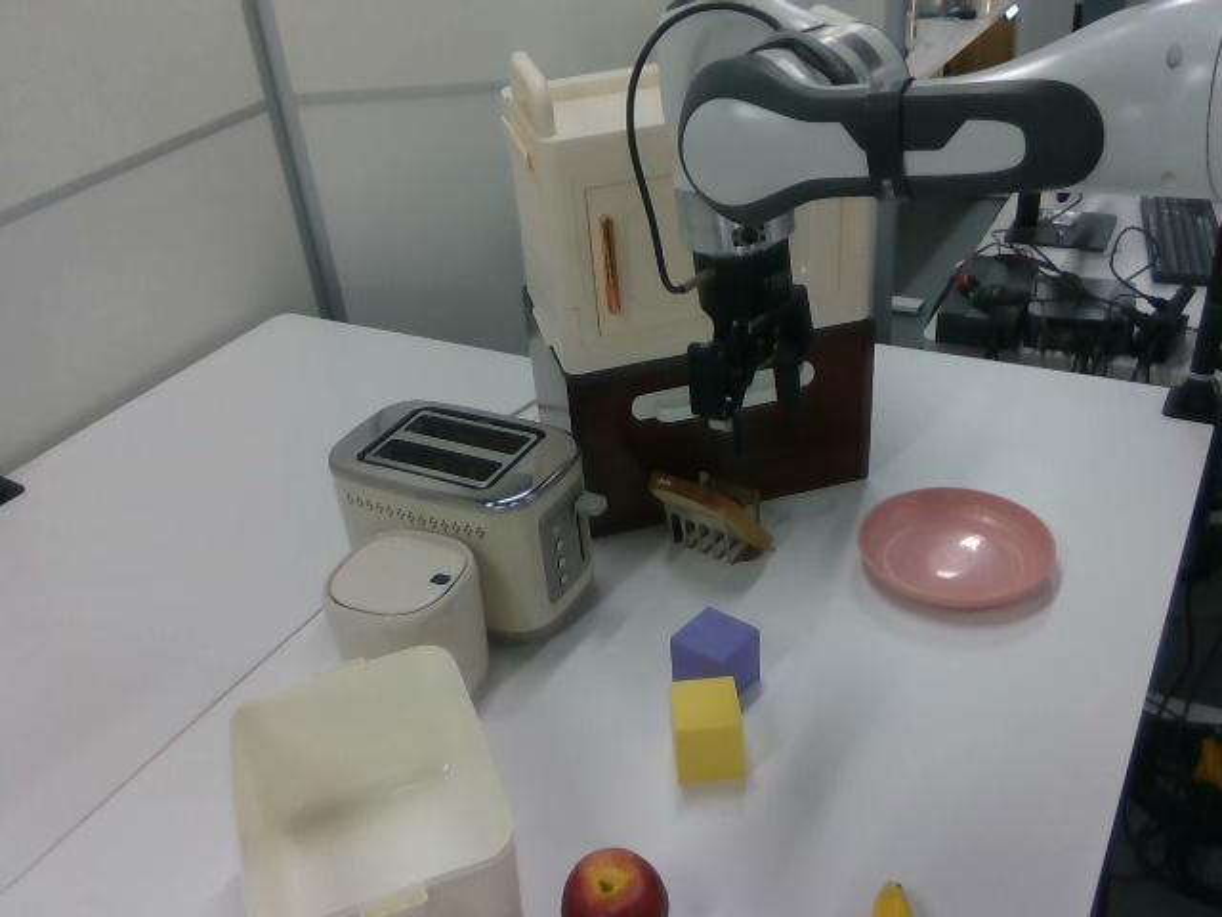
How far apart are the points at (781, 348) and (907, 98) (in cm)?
33.5
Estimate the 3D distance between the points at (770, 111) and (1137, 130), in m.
0.20
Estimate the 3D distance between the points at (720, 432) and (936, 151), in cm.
33.2
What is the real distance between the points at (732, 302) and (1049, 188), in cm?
28.9
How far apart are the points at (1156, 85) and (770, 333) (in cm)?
37.9
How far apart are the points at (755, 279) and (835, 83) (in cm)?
18.4
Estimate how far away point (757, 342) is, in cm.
91.7
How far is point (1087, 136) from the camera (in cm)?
62.0
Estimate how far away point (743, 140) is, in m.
0.71
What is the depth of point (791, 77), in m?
0.71
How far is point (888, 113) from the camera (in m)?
0.66
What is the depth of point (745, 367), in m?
0.92
